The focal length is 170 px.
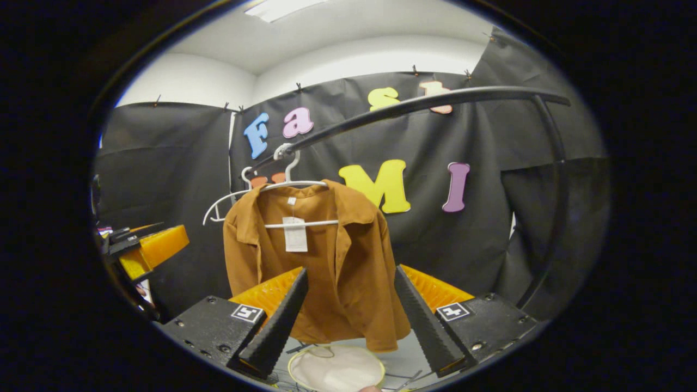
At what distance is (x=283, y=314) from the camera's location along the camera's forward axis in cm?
7.2

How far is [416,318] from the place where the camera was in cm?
7.5

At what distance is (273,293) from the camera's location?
0.304 ft

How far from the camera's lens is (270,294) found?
8.9 cm

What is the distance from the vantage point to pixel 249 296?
78 millimetres

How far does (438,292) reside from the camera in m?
0.09

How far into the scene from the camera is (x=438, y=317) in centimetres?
5.7

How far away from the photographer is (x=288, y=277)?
0.407ft
